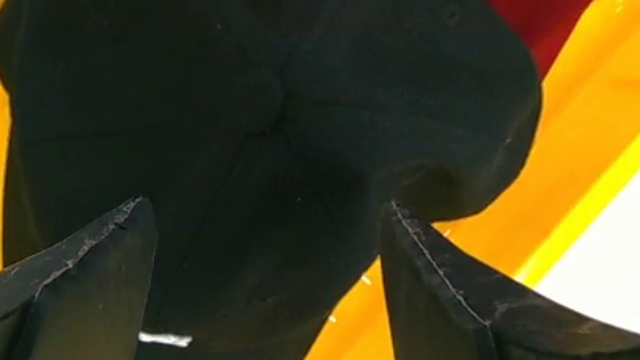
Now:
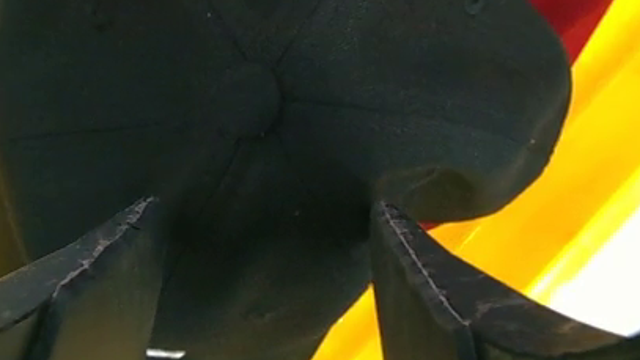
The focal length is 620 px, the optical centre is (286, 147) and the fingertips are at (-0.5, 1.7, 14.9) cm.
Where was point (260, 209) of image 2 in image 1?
[265, 194]
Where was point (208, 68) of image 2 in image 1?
[215, 73]
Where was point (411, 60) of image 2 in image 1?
[395, 64]
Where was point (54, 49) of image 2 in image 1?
[73, 61]
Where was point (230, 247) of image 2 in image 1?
[238, 229]
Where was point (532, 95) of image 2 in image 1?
[506, 97]
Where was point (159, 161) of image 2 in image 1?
[172, 154]
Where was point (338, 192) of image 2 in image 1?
[337, 183]
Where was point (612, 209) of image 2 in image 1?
[584, 205]
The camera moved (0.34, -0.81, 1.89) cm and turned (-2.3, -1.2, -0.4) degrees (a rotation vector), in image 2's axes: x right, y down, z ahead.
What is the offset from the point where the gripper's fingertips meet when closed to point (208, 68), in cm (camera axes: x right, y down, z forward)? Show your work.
Match in image 1: (215, 73)
Lens distortion: small
With the camera's turn undone = (215, 73) rotated by (2.3, 1.2, 0.4) degrees = (228, 47)
Parallax in y = 47 - 68 = -21 px
Pixels from centre = 47 - 147 = -100 px
Depth = (focal length * move down - pixels from centre * move ahead) / parallax = (620 * (-0.81) - (-100) * 1.89) / (-21) = (-502.2 - (-189)) / (-21) = -313.2 / (-21) = 14.9 cm
Right of the camera = (x - centre x) * depth / focal length = (208 - 286) * 14.9 / 620 = -1.9 cm
Down from the camera = (y - centre y) * depth / focal length = (68 - 147) * 14.9 / 620 = -1.9 cm
From the fingertips = (right, down, depth) - fingertips = (-1.9, -1.9, 14.9) - (-0.5, 1.7, 14.9) = (-1.4, -3.6, 0.0) cm
If I closed now, would that point be between the fingertips? no
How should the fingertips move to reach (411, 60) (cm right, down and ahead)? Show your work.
Match in image 1: (395, 64)
Lens distortion: small
With the camera's turn undone = (395, 64) rotated by (2.3, 1.2, 0.4) degrees = (410, 39)
Parallax in y = 39 - 60 = -21 px
Pixels from centre = 39 - 147 = -108 px
Depth = (focal length * move down - pixels from centre * move ahead) / parallax = (620 * (-0.81) - (-108) * 1.89) / (-21) = (-502.2 - (-204.12)) / (-21) = -298.08 / (-21) = 14.2 cm
Right of the camera = (x - centre x) * depth / focal length = (411 - 286) * 14.2 / 620 = 2.9 cm
Down from the camera = (y - centre y) * depth / focal length = (60 - 147) * 14.2 / 620 = -2.0 cm
From the fingertips = (right, down, depth) - fingertips = (2.9, -2.0, 14.2) - (-0.5, 1.7, 14.9) = (3.4, -3.7, -0.7) cm
If I closed now, would that point be between the fingertips? no
